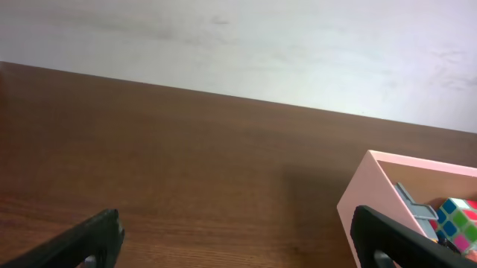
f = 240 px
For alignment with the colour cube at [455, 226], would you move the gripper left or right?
right

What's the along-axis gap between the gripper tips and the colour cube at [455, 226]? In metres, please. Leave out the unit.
0.145

